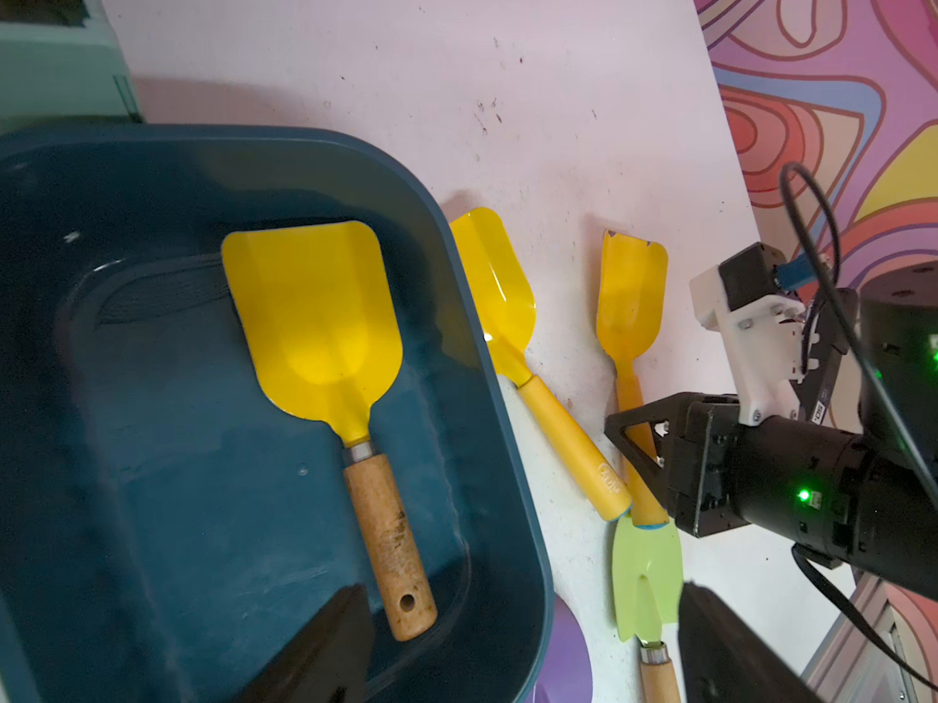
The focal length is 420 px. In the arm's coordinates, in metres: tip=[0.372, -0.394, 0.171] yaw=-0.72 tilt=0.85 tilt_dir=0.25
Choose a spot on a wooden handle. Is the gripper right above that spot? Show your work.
Wooden handle: pixel (390, 540)
Spot straight below the gripper: (379, 534)
Offset right in the picture: about 0.005 m
Offset up in the picture: about -0.002 m
Picture right, in the arm's axes = (cos(yaw), sin(yaw)) = (cos(-0.72), sin(-0.72)) = (0.752, -0.659)
Picture up, in the arm's axes = (-sin(yaw), cos(yaw)) = (0.659, 0.752)
Move = offset right * picture right + offset up * picture up = 0.005 * (0.752, -0.659) + (-0.002) * (0.659, 0.752) = (0.002, -0.005) m
Goal = tip + move = (0.372, -0.394) + (0.002, -0.005) = (0.374, -0.399) m
Distance to move = sqrt(0.002^2 + (-0.005)^2) = 0.005 m
Lined up (within 0.02 m)? 0.005 < 0.02, so yes
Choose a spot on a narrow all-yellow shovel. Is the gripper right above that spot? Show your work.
Narrow all-yellow shovel: pixel (631, 295)
Spot straight below the gripper: (379, 534)
Offset right in the picture: about 0.178 m
Offset up in the picture: about 0.146 m
Picture right, in the arm's axes = (cos(yaw), sin(yaw)) = (cos(-0.72), sin(-0.72)) = (0.752, -0.659)
Picture up, in the arm's axes = (-sin(yaw), cos(yaw)) = (0.659, 0.752)
Move = offset right * picture right + offset up * picture up = 0.178 * (0.752, -0.659) + 0.146 * (0.659, 0.752) = (0.230, -0.008) m
Goal = tip + move = (0.372, -0.394) + (0.230, -0.008) = (0.602, -0.402) m
Distance to move = sqrt(0.230^2 + (-0.008)^2) = 0.230 m
Lined up (within 0.02 m)? 0.230 >= 0.02, so no
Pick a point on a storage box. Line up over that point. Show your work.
Storage box: pixel (110, 459)
Spot straight below the gripper: (379, 534)
Offset right in the picture: about -0.102 m
Offset up in the picture: about 0.033 m
Picture right, in the arm's axes = (cos(yaw), sin(yaw)) = (cos(-0.72), sin(-0.72)) = (0.752, -0.659)
Picture up, in the arm's axes = (-sin(yaw), cos(yaw)) = (0.659, 0.752)
Move = offset right * picture right + offset up * picture up = -0.102 * (0.752, -0.659) + 0.033 * (0.659, 0.752) = (-0.055, 0.092) m
Goal = tip + move = (0.372, -0.394) + (-0.055, 0.092) = (0.317, -0.302) m
Distance to move = sqrt((-0.055)^2 + 0.092^2) = 0.107 m
Lined up before the move (within 0.02 m)? 0.107 >= 0.02, so no
